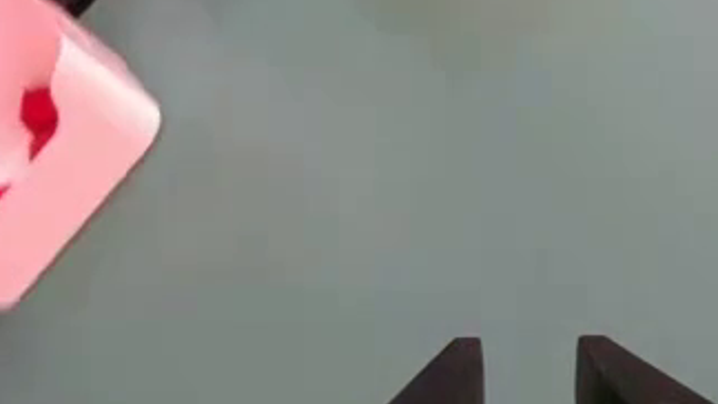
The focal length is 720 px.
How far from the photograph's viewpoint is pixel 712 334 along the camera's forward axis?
10.29 inches

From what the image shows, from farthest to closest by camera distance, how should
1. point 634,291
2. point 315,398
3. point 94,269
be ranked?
point 94,269 → point 315,398 → point 634,291

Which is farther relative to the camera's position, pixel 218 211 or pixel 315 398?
pixel 218 211

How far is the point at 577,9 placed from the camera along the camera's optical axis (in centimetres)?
35.8

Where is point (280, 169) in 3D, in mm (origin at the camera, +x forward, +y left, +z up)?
(431, 43, 18)

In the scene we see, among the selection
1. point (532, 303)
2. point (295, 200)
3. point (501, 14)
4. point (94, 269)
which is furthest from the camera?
point (94, 269)

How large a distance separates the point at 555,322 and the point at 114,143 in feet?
1.02

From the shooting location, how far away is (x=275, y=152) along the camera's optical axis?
438mm

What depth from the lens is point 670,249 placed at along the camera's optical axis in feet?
0.93

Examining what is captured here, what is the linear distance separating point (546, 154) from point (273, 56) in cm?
20.7

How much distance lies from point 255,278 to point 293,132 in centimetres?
9.0

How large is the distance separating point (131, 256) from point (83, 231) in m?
0.06

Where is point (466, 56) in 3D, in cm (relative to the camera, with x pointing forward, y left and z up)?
(38.6, -5.8, 7.7)

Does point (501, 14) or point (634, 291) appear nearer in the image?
point (634, 291)

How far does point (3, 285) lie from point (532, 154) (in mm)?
358

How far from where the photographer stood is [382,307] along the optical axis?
13.96 inches

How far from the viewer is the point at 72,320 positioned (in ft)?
1.58

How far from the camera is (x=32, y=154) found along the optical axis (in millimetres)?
547

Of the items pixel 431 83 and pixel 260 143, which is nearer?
pixel 431 83

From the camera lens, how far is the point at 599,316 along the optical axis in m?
0.29

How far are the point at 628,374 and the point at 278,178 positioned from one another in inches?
13.98

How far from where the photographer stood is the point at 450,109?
14.88 inches

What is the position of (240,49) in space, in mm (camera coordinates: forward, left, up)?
(495, 74, 98)
